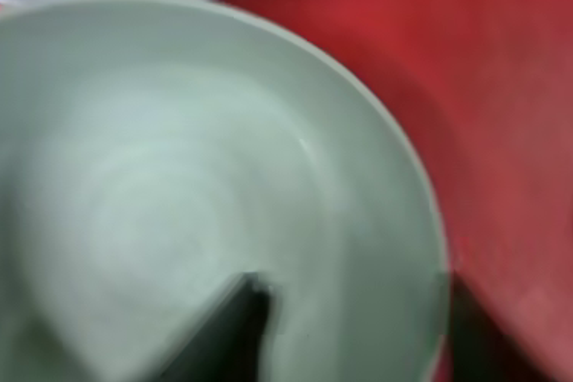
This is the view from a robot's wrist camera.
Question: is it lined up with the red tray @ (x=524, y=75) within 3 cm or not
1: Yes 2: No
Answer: 2

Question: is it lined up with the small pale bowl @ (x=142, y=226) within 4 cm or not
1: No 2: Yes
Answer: 1

